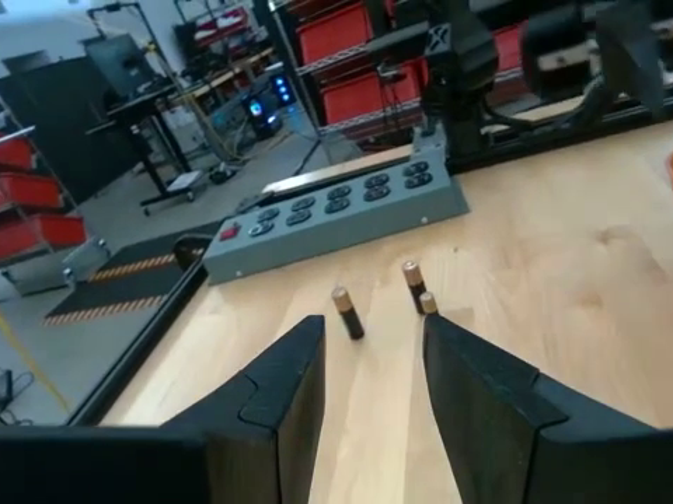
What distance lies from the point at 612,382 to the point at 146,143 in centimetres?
521.4

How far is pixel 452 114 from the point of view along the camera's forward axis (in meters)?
0.586

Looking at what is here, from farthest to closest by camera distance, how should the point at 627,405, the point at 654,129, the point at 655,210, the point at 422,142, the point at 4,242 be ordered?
the point at 4,242
the point at 422,142
the point at 654,129
the point at 655,210
the point at 627,405

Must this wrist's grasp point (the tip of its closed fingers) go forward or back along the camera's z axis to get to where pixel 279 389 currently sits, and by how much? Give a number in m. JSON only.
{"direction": "back", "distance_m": 0.042}

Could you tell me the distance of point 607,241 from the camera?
39.4 cm

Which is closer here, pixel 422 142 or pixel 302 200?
pixel 302 200

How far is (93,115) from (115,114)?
587 mm

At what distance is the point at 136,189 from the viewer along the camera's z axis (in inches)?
219.92

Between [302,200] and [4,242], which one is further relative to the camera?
[4,242]

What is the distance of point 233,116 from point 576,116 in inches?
211.03

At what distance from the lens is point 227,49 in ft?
17.533

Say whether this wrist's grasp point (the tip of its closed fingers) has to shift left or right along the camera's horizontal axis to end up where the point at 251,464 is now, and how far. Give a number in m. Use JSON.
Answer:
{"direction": "left", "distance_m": 0.019}

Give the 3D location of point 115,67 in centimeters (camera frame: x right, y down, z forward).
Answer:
(-204.7, -170.8, 421.2)

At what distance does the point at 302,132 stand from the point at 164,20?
1857 mm

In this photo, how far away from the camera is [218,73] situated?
5.294m

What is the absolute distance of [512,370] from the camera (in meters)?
0.075

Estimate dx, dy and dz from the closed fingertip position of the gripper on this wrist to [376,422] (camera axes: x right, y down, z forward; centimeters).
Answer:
(1.7, 10.1, 21.1)

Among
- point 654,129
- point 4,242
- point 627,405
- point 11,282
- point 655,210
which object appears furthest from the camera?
point 11,282

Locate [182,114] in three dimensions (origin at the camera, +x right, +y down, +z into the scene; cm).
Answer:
(-175.7, -157.9, 520.8)

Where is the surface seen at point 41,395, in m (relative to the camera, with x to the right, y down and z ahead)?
(-1.563, 0.761, 2.388)

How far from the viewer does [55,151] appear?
13.708 feet

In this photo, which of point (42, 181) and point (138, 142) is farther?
point (138, 142)

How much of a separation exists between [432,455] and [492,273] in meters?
0.191

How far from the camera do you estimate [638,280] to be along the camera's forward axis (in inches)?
13.47

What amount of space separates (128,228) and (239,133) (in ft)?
5.699

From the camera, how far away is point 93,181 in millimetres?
4559

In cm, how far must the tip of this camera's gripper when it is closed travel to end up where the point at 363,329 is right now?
30.1
